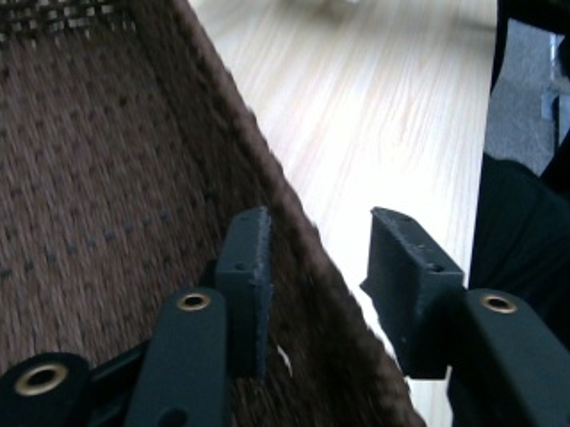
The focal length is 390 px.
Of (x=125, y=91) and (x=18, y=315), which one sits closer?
(x=18, y=315)

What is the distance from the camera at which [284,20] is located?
0.374 meters

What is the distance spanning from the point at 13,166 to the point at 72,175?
0.038 m

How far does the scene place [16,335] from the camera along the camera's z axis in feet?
0.675

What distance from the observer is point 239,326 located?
0.249 ft

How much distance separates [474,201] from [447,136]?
0.065m

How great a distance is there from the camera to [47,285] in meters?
0.222

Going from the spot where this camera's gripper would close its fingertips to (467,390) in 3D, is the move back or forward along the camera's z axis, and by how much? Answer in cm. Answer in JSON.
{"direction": "back", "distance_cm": 4.8}

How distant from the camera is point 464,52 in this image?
1.259 feet

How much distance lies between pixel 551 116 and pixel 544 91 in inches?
5.47

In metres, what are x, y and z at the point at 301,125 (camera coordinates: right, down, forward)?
(0.014, -0.071, 0.310)

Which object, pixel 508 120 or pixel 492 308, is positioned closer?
pixel 492 308

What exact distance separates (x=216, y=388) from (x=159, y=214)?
0.217 meters

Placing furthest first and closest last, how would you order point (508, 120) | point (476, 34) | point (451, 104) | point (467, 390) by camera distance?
point (508, 120) > point (476, 34) > point (451, 104) > point (467, 390)

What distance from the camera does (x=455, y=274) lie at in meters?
0.074

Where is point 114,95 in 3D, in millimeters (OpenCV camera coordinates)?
(-131, -91, 296)

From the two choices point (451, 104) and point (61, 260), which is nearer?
point (61, 260)

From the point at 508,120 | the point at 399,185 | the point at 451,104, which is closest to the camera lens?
the point at 399,185

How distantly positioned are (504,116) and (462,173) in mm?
1316

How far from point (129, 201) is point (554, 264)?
0.374m

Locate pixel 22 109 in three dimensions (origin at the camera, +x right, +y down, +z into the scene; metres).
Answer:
(-0.190, -0.075, 0.278)

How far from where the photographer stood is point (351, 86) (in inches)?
13.38

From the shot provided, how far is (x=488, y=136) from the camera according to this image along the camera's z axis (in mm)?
1330

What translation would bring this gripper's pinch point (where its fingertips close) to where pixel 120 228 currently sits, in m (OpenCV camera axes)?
(-0.114, 0.002, 0.131)

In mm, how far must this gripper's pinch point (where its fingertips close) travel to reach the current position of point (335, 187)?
174

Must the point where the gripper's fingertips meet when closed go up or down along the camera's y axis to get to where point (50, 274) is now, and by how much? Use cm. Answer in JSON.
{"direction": "down", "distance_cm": 2.8}

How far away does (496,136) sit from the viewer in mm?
1336
